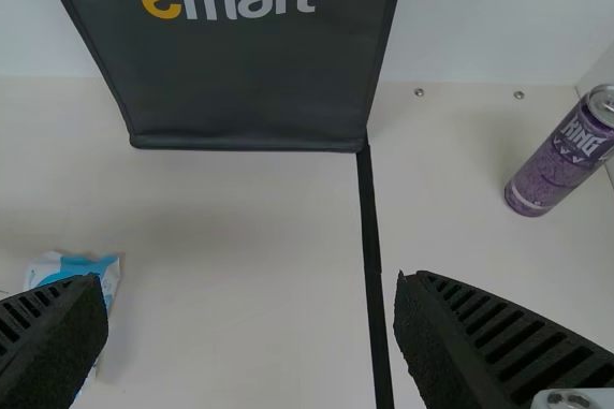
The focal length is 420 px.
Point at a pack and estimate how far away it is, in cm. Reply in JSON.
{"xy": [70, 266], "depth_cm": 45.1}
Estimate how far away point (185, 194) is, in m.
0.509
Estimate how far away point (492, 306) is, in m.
0.091
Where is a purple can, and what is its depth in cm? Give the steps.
Location: (565, 156)
Opposite edges: (550, 133), (594, 171)
Size in the image = √((594 - 550)² + (171 - 133)²) = 58 px
True size ≈ 5.6 cm
Distance from the camera = focal length × true size / size in the image = 420 × 5.6 / 58 = 40.6 cm
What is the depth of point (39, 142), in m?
0.540
